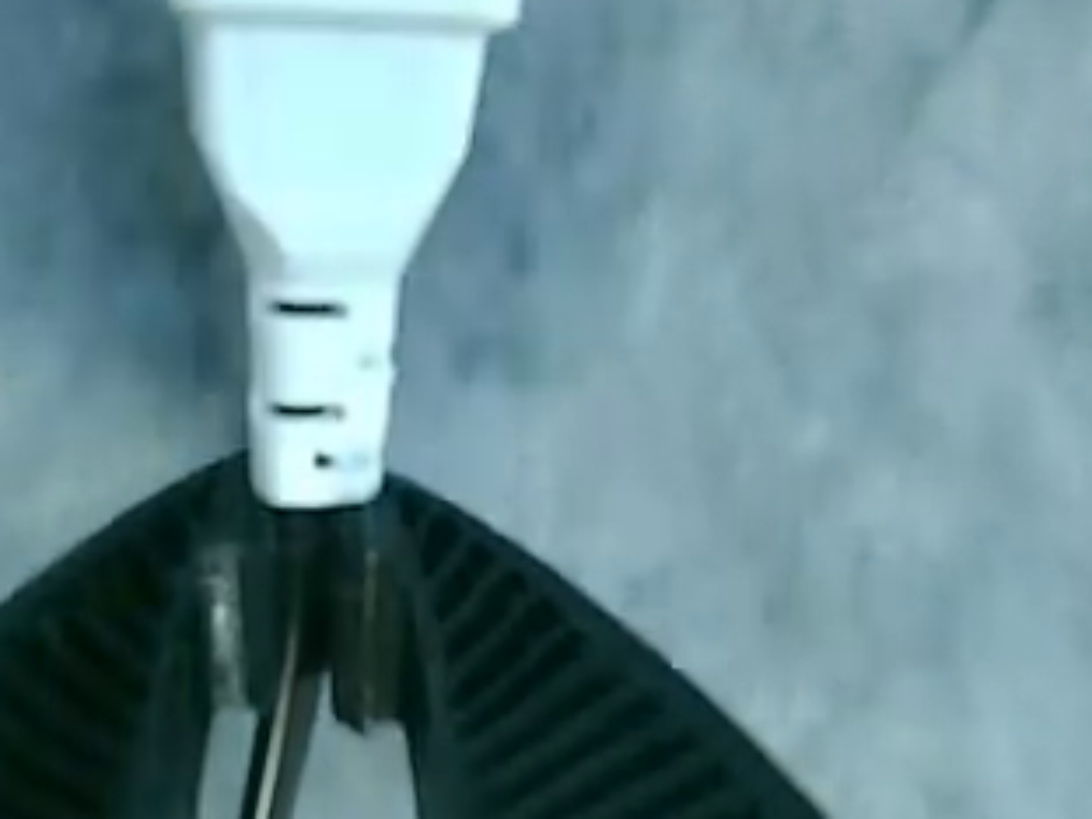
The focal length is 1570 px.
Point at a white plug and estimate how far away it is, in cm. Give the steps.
Position in the image: (334, 64)
Edge pixels: (192, 130), (481, 74)
Size in the image = √((481 − 192)² + (130 − 74)²) = 294 px
Real size ≈ 2.0 cm
Distance from the camera = focal length × real size / size in the image = 1570 × 2.0 / 294 = 10.7 cm
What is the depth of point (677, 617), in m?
0.135
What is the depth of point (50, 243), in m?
0.126
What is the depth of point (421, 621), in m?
0.109
